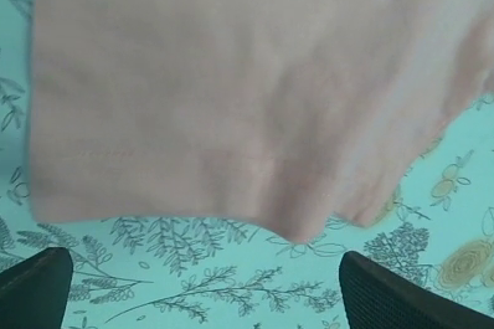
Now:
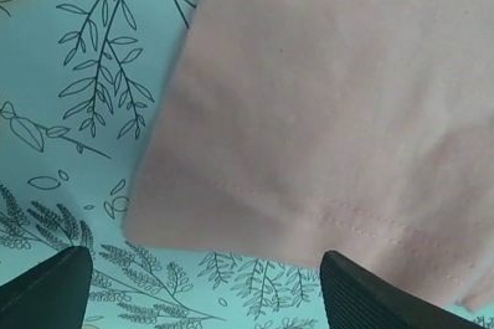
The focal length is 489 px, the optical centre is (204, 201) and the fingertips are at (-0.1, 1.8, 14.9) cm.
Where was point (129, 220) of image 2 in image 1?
[35, 203]
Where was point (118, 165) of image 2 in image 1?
[10, 155]
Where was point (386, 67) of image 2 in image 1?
[210, 26]
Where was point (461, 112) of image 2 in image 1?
[287, 52]
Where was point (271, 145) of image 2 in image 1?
[136, 111]
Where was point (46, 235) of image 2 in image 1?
out of view
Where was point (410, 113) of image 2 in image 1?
[245, 61]
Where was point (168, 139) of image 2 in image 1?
[46, 122]
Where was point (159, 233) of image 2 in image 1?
[66, 210]
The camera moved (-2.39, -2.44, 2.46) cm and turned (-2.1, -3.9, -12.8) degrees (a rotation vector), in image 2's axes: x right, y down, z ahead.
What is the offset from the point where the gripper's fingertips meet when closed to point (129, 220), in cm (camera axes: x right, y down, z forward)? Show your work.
Match in image 1: (35, 203)
Lens distortion: small
With the camera's turn undone = (35, 203) rotated by (2.1, 3.9, 12.8) degrees = (77, 152)
Parallax in y = 152 − 220 = -68 px
Pixels from centre = 152 − 201 = -49 px
Depth = (focal length × move down − pixels from centre × move ahead) / parallax = (489 × (-2.44) − (-49) × 2.46) / (-68) = (-1193.16 − (-120.54)) / (-68) = -1072.62 / (-68) = 15.8 cm
Right of the camera = (x − centre x) × depth / focal length = (129 − 204) × 15.8 / 489 = -2.4 cm
Down from the camera = (y − centre y) × depth / focal length = (220 − 201) × 15.8 / 489 = 0.6 cm
Offset = (right, down, depth) − fingertips = (-2.4, 0.6, 15.8) − (-0.1, 1.8, 14.9) = (-2.3, -1.2, 0.9) cm
Between the fingers? maybe
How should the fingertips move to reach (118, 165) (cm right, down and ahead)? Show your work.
Match in image 1: (10, 155)
Lens distortion: small
With the camera's turn undone = (10, 155) rotated by (2.1, 3.9, 12.8) degrees = (63, 101)
Parallax in y = 101 − 165 = -64 px
Pixels from centre = 101 − 201 = -100 px
Depth = (focal length × move down − pixels from centre × move ahead) / parallax = (489 × (-2.44) − (-100) × 2.46) / (-64) = (-1193.16 − (-246)) / (-64) = -947.16 / (-64) = 14.8 cm
Right of the camera = (x − centre x) × depth / focal length = (118 − 204) × 14.8 / 489 = -2.6 cm
Down from the camera = (y − centre y) × depth / focal length = (165 − 201) × 14.8 / 489 = -1.1 cm
Offset = (right, down, depth) − fingertips = (-2.6, -1.1, 14.8) − (-0.1, 1.8, 14.9) = (-2.5, -2.9, -0.1) cm
Between the fingers? no
